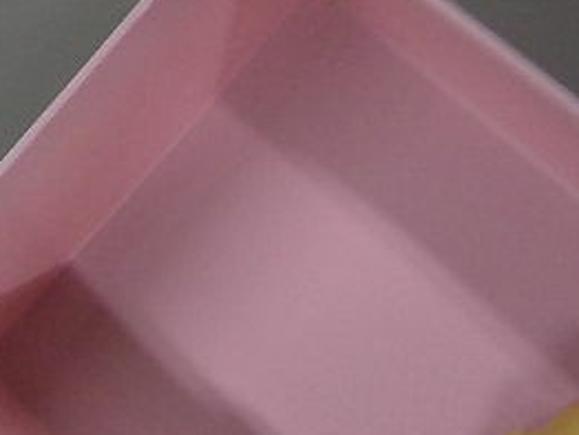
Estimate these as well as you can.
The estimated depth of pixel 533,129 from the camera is 37.9 centimeters.
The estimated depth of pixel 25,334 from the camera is 43.4 centimeters.
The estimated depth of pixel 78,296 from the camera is 43.3 centimeters.
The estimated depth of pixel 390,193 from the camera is 41.2 centimeters.
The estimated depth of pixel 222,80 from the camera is 41.9 centimeters.
